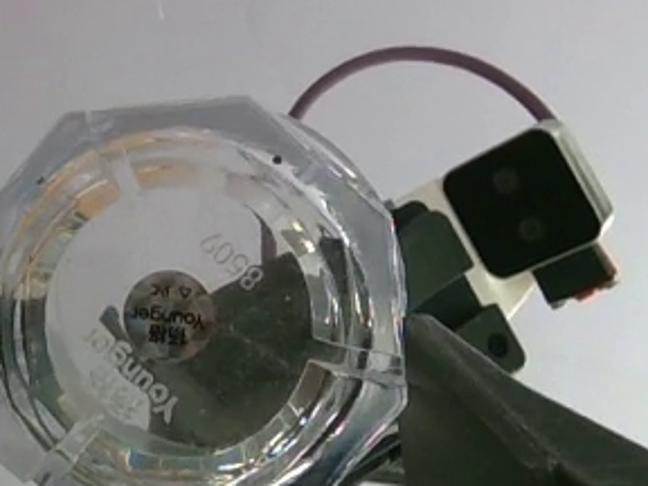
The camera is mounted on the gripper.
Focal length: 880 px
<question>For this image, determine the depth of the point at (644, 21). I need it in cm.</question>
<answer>The estimated depth of the point at (644, 21) from the camera is 81.4 centimetres.</answer>
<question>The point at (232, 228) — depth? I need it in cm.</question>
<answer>Measured from the camera, the point at (232, 228) is 12.3 centimetres away.</answer>
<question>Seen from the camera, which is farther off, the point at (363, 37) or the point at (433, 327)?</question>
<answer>In terms of distance to the camera, between the point at (363, 37) and the point at (433, 327) the larger belongs to the point at (363, 37).</answer>
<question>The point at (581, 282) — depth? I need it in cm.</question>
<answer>Measured from the camera, the point at (581, 282) is 30.4 centimetres away.</answer>
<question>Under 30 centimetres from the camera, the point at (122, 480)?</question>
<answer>yes</answer>
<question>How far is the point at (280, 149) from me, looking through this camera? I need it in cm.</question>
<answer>The picture puts the point at (280, 149) at a depth of 12.3 centimetres.</answer>
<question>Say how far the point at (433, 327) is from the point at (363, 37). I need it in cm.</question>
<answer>Between the point at (433, 327) and the point at (363, 37), the distance is 66.8 centimetres.</answer>
